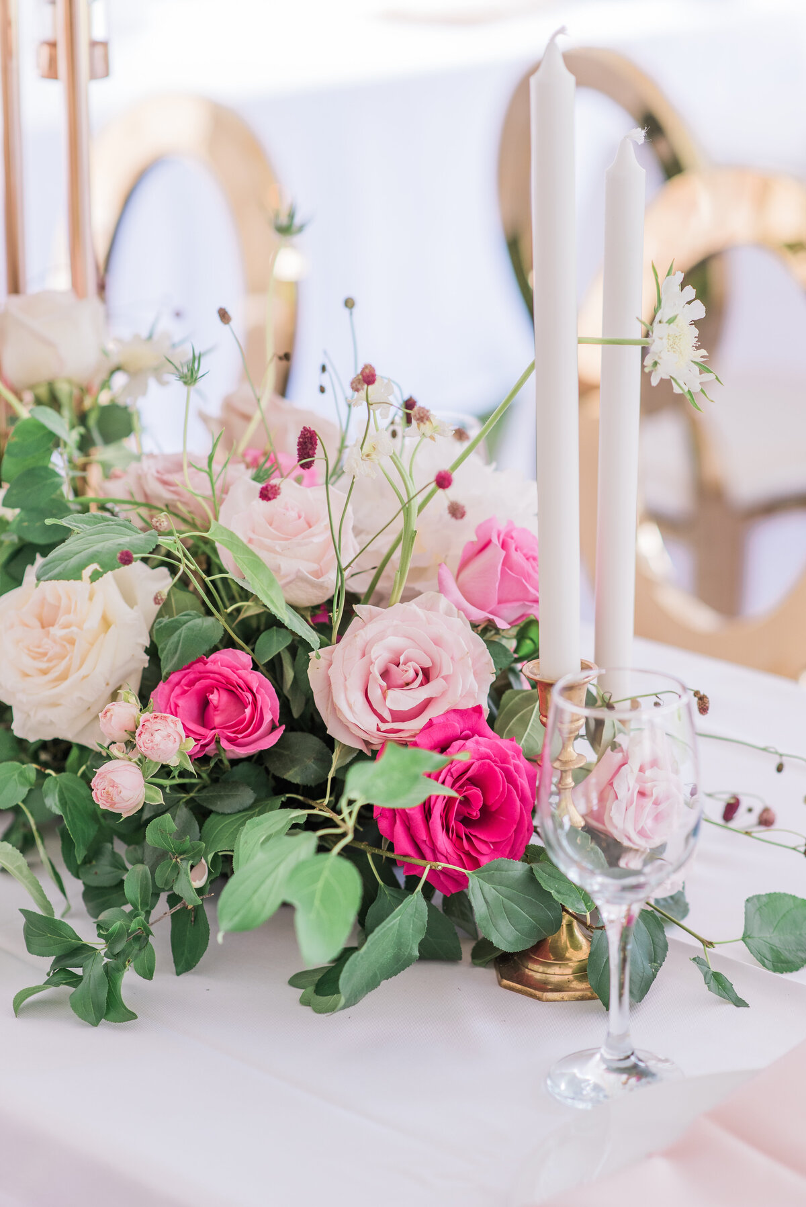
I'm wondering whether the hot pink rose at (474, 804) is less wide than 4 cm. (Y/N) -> N
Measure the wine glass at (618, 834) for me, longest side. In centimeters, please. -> 16.4 cm
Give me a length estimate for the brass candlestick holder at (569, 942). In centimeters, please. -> 15.7 cm
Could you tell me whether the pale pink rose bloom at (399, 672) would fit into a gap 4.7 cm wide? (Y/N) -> N
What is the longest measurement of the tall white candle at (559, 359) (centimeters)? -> 26.2 cm
